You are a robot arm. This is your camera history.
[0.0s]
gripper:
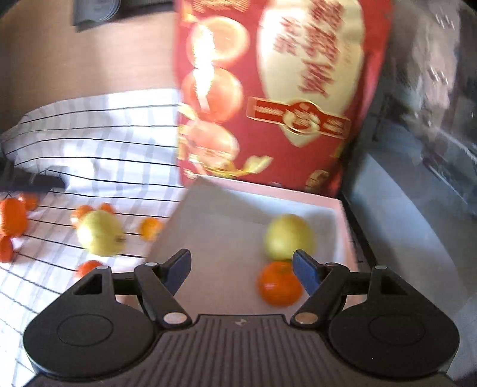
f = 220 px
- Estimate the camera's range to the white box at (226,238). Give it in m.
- Approximately 0.309 meters.
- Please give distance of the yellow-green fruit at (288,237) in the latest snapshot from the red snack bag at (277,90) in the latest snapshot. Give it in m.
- Approximately 0.169 meters.
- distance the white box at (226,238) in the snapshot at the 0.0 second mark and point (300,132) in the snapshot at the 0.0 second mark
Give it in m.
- Approximately 0.172 meters.
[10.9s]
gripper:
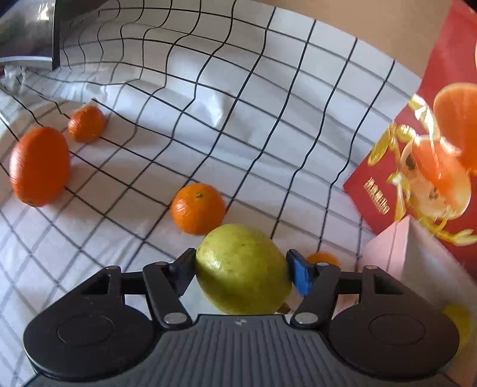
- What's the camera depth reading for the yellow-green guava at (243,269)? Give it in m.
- Approximately 0.104 meters.
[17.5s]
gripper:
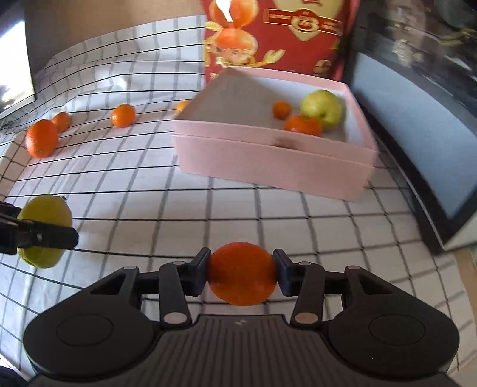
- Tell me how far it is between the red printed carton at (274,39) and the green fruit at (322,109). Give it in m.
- Approximately 0.135 meters.
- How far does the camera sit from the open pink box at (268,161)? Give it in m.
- Approximately 0.207 meters.
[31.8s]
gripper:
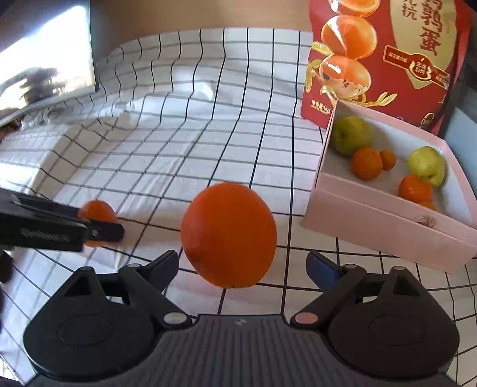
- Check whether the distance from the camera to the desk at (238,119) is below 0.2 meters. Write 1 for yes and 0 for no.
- 0
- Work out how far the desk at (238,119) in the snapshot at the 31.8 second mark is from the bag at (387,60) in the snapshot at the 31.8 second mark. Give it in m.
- Approximately 0.265 meters.
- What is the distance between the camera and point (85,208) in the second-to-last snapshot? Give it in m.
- Approximately 0.217 meters.
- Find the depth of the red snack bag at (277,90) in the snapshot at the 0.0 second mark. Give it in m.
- Approximately 0.220 meters.
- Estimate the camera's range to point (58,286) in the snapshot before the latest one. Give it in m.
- Approximately 0.155 meters.
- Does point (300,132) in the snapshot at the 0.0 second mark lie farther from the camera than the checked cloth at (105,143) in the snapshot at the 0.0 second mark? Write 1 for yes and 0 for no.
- 0
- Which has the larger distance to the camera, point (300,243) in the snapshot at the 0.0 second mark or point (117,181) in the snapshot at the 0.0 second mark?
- Point (117,181) in the snapshot at the 0.0 second mark.
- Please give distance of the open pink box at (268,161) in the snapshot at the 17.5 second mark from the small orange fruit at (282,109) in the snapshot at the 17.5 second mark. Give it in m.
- Approximately 0.147 meters.
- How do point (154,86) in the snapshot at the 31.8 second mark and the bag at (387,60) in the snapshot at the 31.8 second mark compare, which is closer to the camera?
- The bag at (387,60) in the snapshot at the 31.8 second mark.
